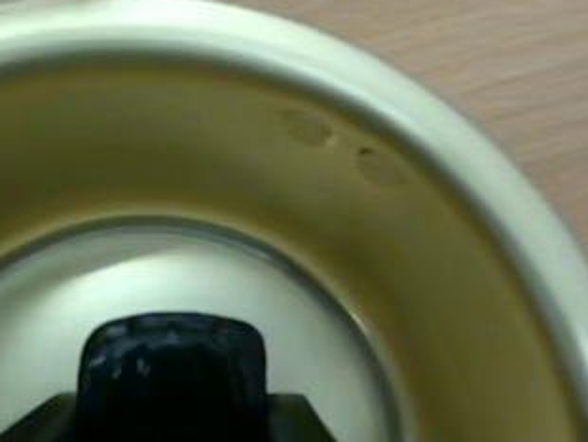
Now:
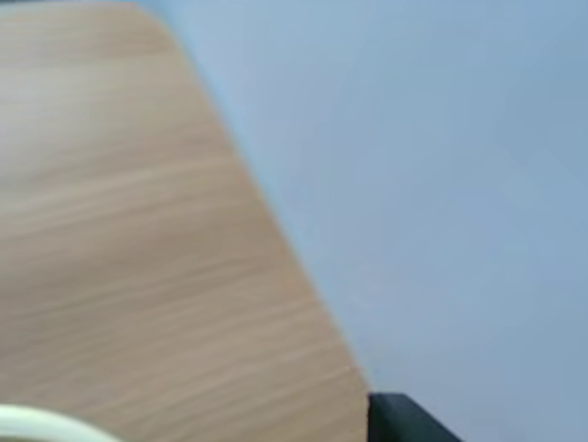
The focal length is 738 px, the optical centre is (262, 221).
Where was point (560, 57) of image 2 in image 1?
out of view
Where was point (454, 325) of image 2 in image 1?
out of view
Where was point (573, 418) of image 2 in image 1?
out of view
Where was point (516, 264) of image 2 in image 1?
out of view
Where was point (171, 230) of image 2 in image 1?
out of view
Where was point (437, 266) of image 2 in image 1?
out of view
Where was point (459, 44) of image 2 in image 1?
out of view
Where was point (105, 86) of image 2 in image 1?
out of view
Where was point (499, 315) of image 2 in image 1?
out of view
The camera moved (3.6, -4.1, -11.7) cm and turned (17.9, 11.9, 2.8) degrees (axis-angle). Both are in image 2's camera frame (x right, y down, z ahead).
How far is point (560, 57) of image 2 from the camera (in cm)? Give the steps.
In image 1: out of view, so can't triangulate
Estimated depth ~ 24.9 cm
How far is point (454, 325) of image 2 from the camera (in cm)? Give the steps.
In image 1: out of view, so can't triangulate
Estimated depth ~ 33.9 cm
